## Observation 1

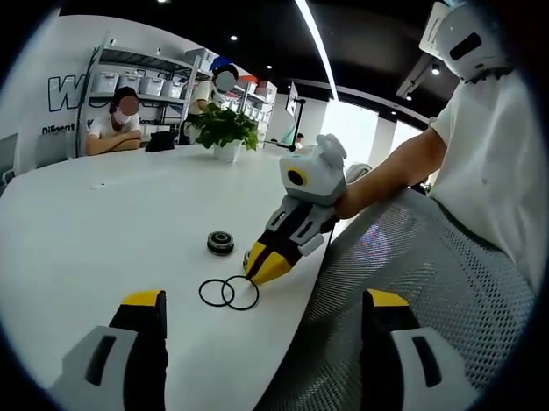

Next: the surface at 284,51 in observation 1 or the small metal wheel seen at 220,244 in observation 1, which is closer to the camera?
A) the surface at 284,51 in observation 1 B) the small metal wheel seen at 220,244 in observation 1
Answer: B)
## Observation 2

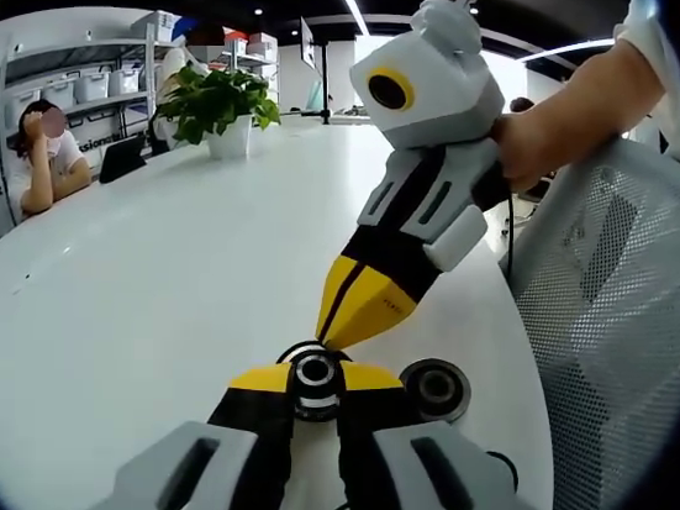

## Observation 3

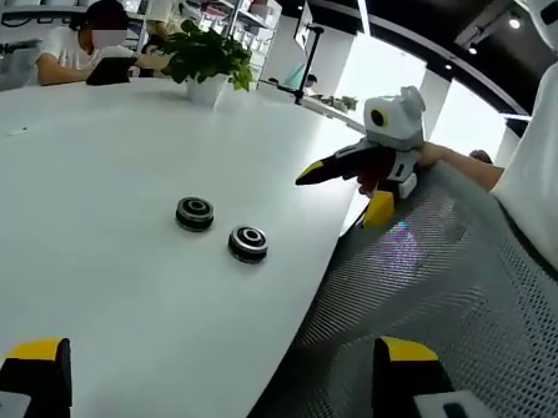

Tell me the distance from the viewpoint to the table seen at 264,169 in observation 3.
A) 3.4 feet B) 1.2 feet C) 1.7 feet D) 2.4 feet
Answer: C)
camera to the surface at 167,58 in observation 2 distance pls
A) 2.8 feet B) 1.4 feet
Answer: A)
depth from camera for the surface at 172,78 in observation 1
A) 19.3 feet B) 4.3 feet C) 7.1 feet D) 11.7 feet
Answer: C)
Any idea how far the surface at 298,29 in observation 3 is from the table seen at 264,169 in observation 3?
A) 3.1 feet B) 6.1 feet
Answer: B)
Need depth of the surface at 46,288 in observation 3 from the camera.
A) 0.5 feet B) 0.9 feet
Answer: A)
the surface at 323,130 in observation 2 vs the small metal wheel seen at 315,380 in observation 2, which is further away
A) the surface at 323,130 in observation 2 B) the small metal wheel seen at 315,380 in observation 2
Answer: A)
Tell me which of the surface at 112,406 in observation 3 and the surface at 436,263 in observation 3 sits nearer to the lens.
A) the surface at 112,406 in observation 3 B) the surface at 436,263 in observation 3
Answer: A)
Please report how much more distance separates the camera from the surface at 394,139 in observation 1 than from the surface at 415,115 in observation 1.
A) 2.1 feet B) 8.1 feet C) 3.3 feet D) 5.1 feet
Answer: C)
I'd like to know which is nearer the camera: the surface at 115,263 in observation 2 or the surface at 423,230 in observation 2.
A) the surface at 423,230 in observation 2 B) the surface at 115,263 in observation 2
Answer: A)
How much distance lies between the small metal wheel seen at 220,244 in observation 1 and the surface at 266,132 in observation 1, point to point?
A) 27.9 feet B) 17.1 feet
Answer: B)
